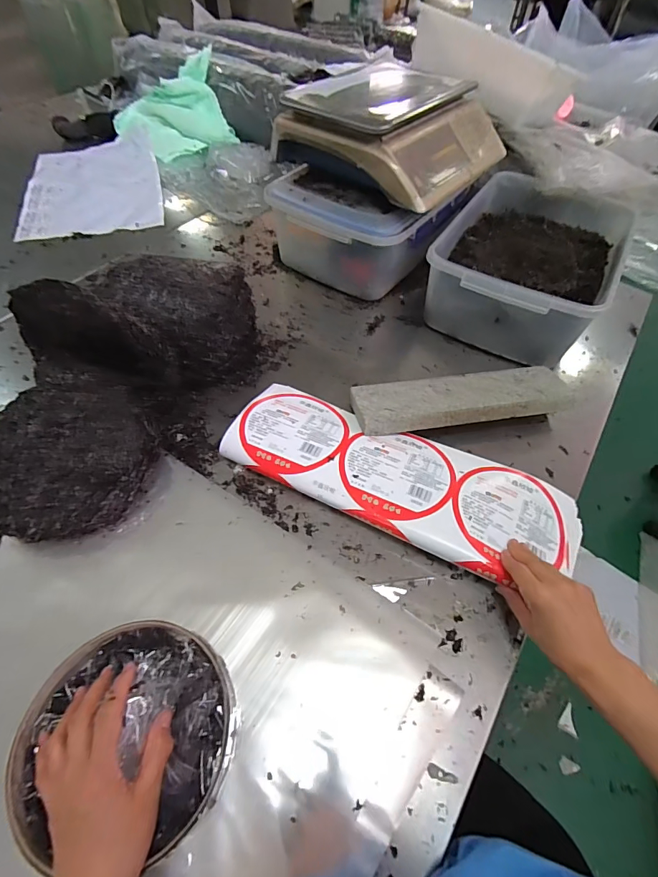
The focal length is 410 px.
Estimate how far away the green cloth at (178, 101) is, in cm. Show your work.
Edge pixels: (114, 129), (217, 98)
Real size: about 30.1 cm
Size in pixels = sqrt((217 - 114)^2 + (129 - 98)^2) = 108 px
Depth = focal length * real size / size in pixels = 410 * 30.1 / 108 = 114.3 cm
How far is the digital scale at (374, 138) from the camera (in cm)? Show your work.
Edge pixels: (281, 97), (506, 155)
Real size: about 43.4 cm
Size in pixels = sqrt((506 - 281)^2 + (155 - 97)^2) = 232 px
Depth = focal length * real size / size in pixels = 410 * 43.4 / 232 = 76.7 cm
